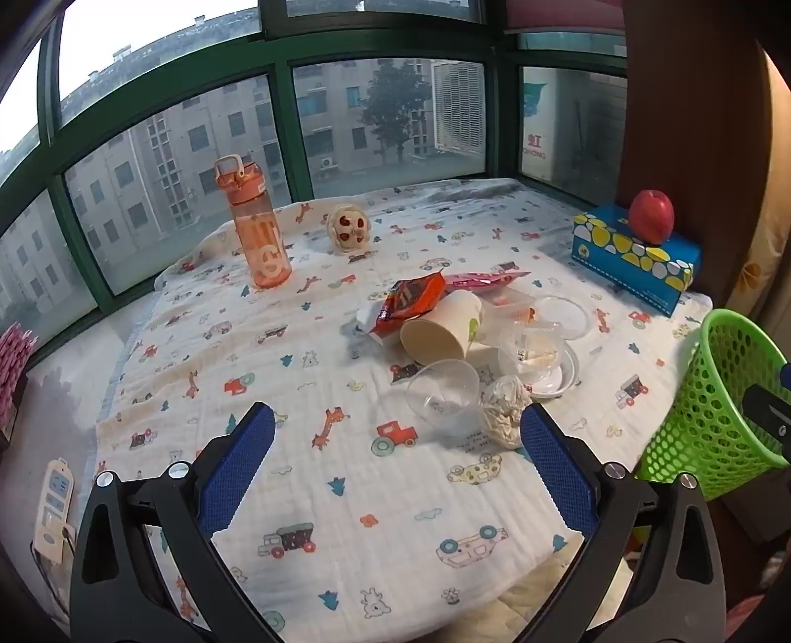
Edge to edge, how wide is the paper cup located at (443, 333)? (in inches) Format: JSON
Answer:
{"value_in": 2.4}
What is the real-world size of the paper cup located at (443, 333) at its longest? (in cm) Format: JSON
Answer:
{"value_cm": 9.4}
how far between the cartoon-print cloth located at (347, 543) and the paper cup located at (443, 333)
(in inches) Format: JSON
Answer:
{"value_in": 8.4}
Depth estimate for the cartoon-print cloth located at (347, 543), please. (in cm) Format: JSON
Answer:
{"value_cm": 19.7}
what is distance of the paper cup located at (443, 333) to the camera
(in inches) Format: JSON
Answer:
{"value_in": 11.7}
